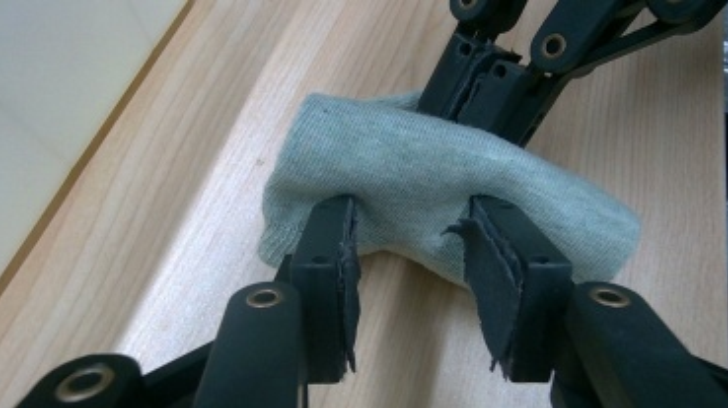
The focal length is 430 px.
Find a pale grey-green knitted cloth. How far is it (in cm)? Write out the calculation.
Position in the image: (369, 150)
Opposite edges: (273, 173), (628, 209)
Span in the image = sqrt((628 - 273)**2 + (209 - 173)**2) = 357 px
True span ~ 7.7 cm
Depth = focal length * true span / span in the image = 430 * 7.7 / 357 = 9.3 cm
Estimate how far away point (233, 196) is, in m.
0.146
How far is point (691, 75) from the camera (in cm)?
16.7
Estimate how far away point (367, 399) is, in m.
0.120
